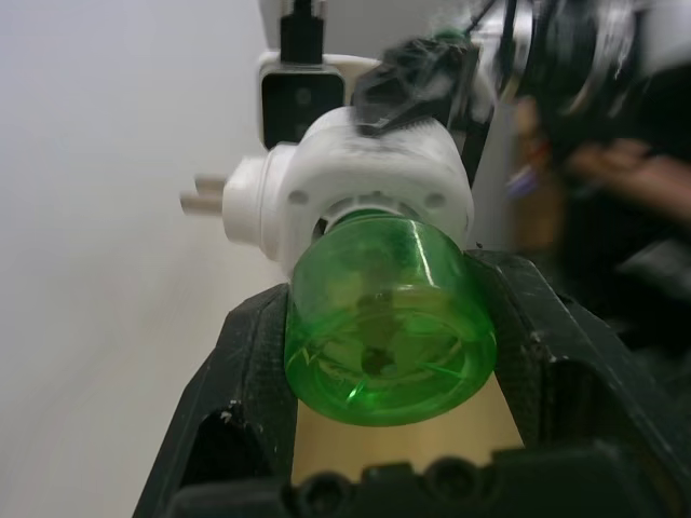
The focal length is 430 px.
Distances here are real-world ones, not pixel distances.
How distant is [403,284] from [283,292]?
0.03 m

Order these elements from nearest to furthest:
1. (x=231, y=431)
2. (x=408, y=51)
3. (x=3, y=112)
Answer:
(x=231, y=431), (x=408, y=51), (x=3, y=112)

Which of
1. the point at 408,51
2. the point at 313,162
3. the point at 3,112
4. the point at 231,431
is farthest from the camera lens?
the point at 3,112

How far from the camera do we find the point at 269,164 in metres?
0.13

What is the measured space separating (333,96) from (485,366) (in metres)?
0.16

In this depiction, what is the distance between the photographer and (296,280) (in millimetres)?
92

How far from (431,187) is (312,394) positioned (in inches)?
2.33

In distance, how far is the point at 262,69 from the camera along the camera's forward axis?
0.20 metres

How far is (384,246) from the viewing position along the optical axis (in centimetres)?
8.3

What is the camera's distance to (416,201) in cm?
11.2

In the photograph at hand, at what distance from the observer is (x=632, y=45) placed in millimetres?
251

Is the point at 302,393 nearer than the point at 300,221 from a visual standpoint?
Yes

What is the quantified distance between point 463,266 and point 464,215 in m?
0.03

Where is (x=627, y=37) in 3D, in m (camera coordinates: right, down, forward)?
(0.168, -0.131, 0.248)

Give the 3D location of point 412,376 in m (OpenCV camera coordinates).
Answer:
(0.014, 0.024, 0.087)

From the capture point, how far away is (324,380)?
0.270 ft

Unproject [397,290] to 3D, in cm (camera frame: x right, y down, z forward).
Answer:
(0.9, 0.6, 7.3)

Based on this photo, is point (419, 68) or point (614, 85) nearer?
point (419, 68)

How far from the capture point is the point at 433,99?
129 millimetres

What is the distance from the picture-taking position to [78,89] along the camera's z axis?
0.30m

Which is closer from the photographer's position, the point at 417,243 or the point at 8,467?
the point at 417,243

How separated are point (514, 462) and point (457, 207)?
0.07 m

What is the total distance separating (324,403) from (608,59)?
279 millimetres
